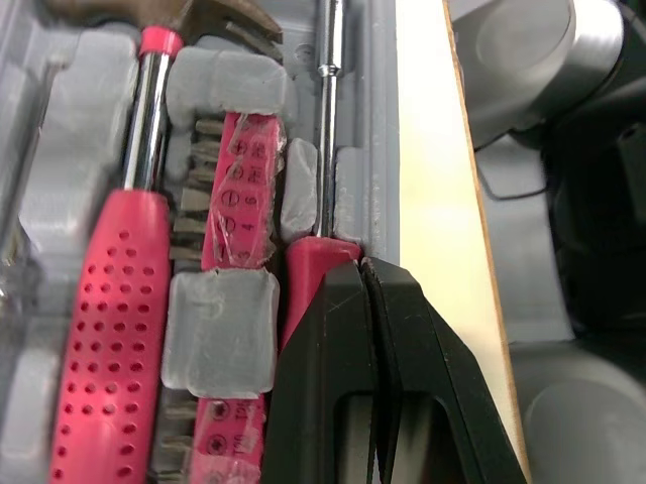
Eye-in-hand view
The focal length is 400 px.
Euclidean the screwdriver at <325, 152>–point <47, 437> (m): 0.100
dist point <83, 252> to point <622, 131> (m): 0.269
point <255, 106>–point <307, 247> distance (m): 0.045
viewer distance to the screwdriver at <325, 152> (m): 0.115
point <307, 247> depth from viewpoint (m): 0.102
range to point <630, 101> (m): 0.225
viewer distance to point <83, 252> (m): 0.104
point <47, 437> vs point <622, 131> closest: point <47, 437>
